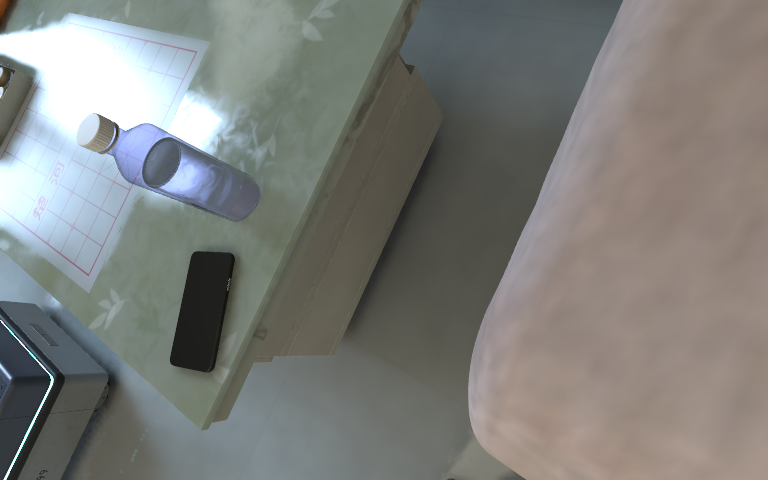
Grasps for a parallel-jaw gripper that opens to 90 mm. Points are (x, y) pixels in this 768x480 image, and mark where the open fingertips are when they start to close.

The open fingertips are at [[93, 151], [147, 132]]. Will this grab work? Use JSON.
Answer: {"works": true}

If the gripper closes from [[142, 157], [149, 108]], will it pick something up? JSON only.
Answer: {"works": false, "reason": "misses"}

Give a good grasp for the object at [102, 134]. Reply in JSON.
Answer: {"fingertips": [[107, 168], [131, 118]]}

